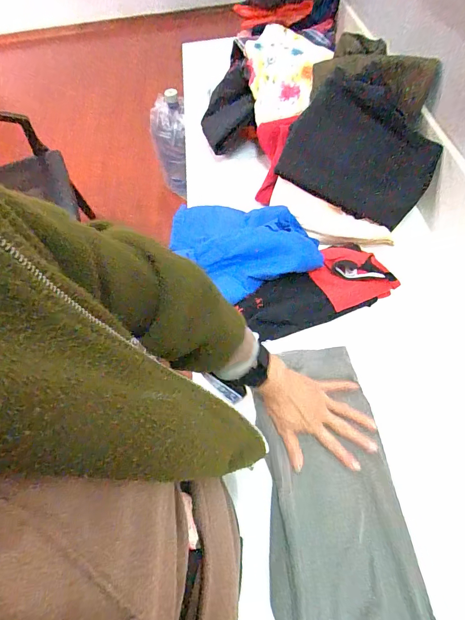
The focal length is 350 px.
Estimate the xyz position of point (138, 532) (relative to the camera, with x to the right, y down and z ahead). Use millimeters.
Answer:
(-45, 106, 168)

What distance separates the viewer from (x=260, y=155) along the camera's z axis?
0.82 metres

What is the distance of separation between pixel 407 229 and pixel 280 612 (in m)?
0.64

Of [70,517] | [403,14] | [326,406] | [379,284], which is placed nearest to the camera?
[70,517]

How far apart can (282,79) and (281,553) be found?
0.79 metres

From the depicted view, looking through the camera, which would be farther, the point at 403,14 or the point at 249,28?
the point at 249,28

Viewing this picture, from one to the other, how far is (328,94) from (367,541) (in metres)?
0.71

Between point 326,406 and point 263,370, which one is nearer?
point 263,370

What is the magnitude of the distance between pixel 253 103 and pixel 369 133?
25.3cm

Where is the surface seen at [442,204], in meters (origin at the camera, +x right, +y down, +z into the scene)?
(0.398, -0.201, 0.660)

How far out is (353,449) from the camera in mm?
478

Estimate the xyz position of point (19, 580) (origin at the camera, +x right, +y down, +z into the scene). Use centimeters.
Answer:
(-7.1, 9.0, 11.8)

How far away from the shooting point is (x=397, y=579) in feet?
1.30

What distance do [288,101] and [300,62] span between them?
67 millimetres

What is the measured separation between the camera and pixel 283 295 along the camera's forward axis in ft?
1.97

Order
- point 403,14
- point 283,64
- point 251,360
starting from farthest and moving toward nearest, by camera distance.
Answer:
1. point 403,14
2. point 283,64
3. point 251,360

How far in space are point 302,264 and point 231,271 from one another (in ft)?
0.40

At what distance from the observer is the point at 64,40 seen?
1.99 m

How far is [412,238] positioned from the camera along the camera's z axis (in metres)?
0.69

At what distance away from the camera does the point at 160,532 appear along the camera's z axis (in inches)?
7.06

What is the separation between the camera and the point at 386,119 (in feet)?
2.02

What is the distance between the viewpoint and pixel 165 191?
1.74m

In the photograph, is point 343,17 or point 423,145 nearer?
point 423,145
